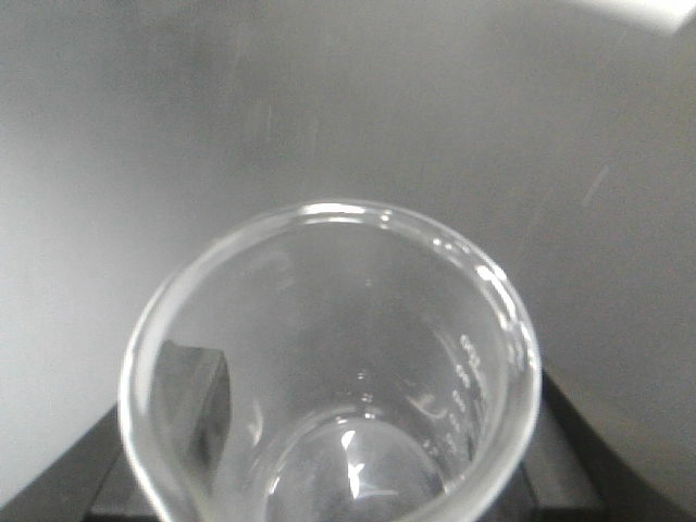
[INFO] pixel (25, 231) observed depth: 28.4 cm.
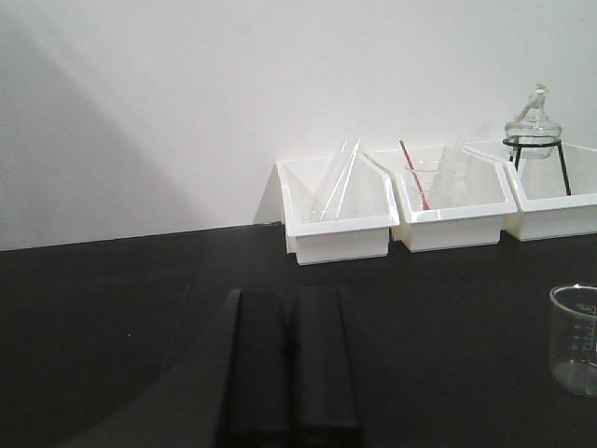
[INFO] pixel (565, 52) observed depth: 81.7 cm.
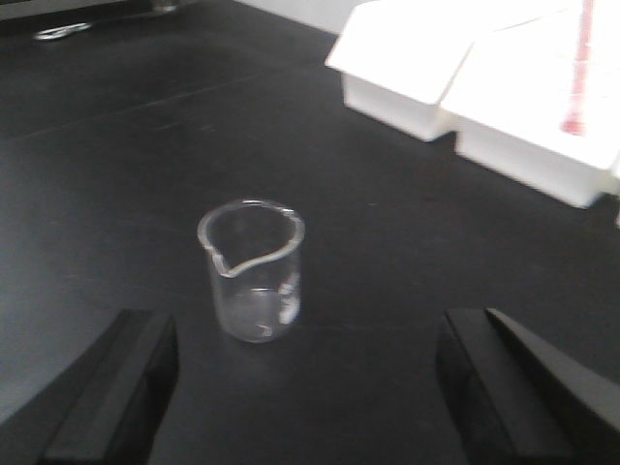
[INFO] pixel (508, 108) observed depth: 49.5 cm.
